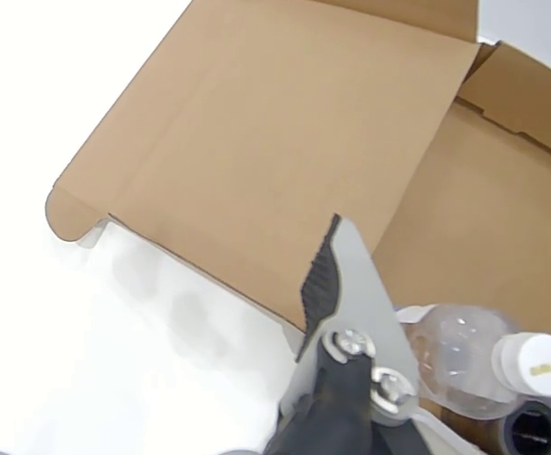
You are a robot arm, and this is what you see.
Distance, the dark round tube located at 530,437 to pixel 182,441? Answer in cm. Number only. 25.7
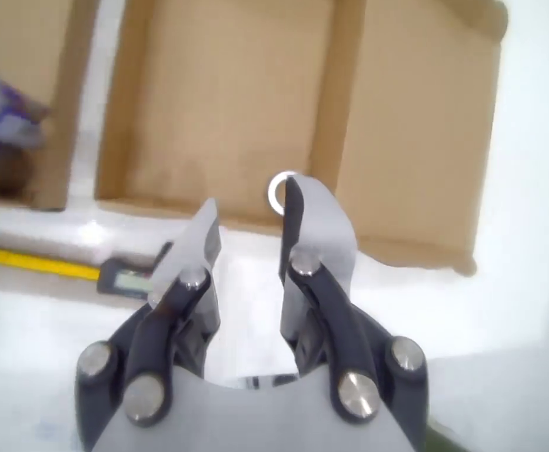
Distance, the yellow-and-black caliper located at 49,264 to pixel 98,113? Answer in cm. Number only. 15.6
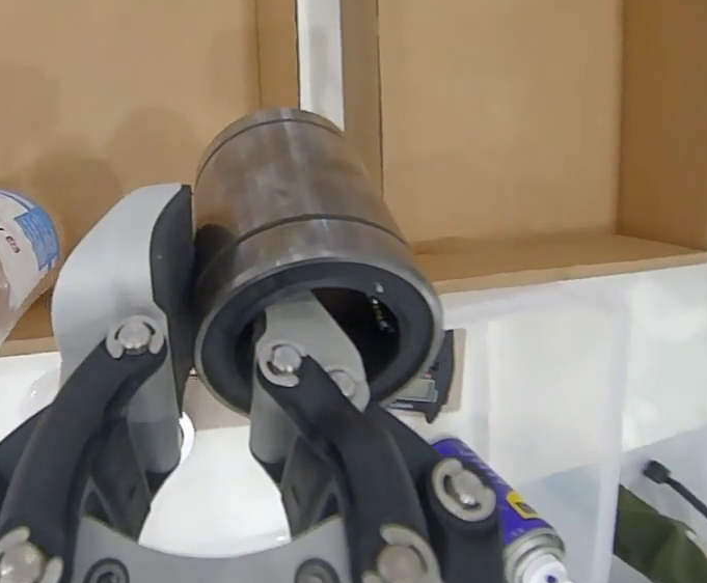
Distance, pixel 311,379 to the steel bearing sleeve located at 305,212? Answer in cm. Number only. 4.0
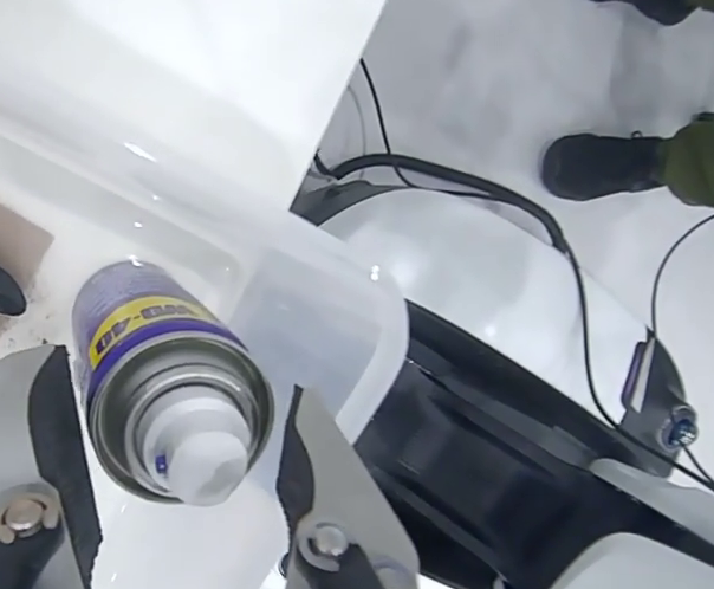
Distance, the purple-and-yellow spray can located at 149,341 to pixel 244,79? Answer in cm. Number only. 12.4
